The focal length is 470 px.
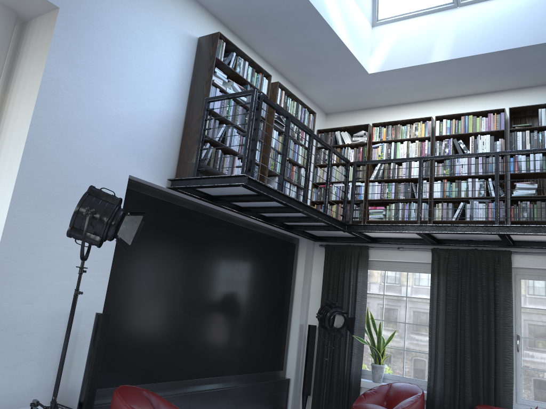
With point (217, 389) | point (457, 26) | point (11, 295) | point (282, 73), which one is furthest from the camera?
point (282, 73)

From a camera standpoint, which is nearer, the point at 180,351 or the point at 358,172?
the point at 180,351

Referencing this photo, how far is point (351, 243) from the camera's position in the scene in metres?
6.88

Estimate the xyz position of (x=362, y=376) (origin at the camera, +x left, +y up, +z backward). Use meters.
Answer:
(-1.22, -2.60, -6.41)

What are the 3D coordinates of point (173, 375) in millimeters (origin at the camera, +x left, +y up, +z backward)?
(1013, -1930, -4789)

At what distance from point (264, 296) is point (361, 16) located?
386cm

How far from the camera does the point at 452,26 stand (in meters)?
5.78

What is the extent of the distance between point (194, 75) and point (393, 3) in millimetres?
2899

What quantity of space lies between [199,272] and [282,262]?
173 cm

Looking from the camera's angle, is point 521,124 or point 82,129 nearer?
point 82,129

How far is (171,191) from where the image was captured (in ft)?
15.7

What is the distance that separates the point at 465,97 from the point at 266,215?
3.23 m

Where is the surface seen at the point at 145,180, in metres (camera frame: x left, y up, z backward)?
(1.19, 0.04, -4.44)

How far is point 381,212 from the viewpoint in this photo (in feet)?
21.3

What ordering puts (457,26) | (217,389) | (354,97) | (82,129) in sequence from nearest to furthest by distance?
(82,129) → (217,389) → (457,26) → (354,97)

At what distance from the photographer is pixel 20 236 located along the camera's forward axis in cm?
342

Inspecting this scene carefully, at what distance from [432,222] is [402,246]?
609 mm

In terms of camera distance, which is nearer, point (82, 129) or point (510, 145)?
point (82, 129)

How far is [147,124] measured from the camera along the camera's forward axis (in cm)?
448

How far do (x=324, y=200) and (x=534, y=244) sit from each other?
2.52m

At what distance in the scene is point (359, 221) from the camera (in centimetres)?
662

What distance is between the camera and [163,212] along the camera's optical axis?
4.77 m

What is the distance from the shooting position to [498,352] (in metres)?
5.46
